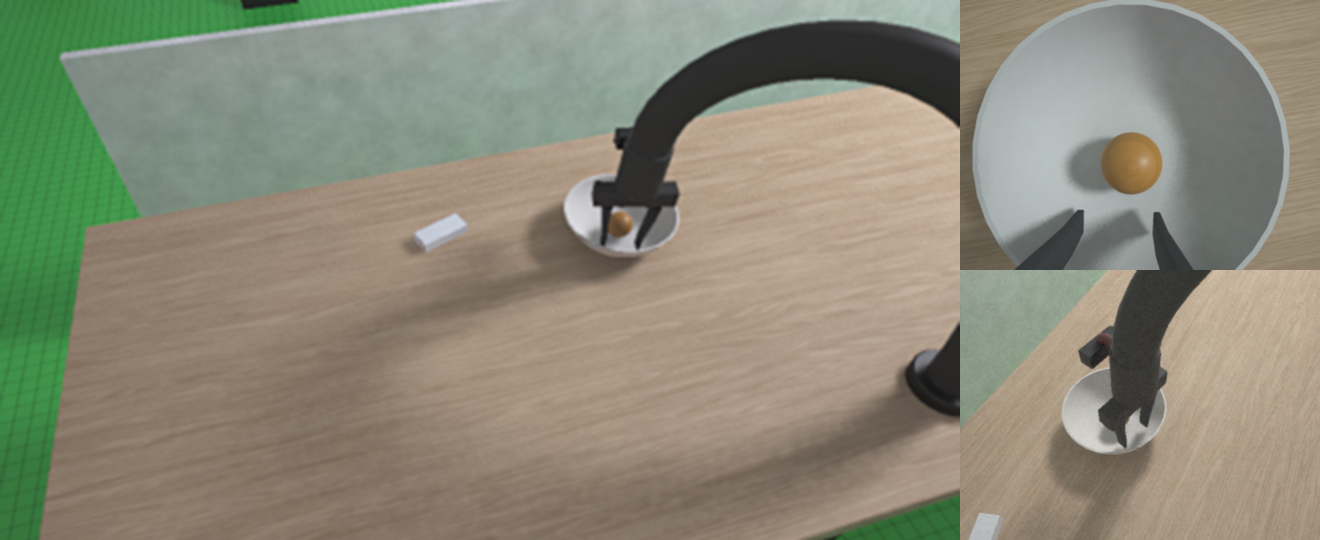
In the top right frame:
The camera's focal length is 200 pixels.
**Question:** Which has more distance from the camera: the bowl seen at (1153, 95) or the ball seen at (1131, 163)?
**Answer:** bowl

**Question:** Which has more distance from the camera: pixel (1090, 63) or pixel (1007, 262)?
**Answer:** pixel (1007, 262)

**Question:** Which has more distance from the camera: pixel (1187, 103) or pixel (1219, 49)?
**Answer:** pixel (1187, 103)

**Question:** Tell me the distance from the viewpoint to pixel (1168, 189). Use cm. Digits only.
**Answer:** 15.0

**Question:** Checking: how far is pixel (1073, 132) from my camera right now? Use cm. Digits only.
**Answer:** 15.0

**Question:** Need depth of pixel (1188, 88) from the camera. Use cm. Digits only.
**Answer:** 13.9

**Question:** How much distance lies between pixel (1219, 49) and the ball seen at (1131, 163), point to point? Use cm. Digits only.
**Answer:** 8.1

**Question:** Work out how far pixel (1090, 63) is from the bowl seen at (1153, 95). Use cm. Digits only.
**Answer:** 4.9

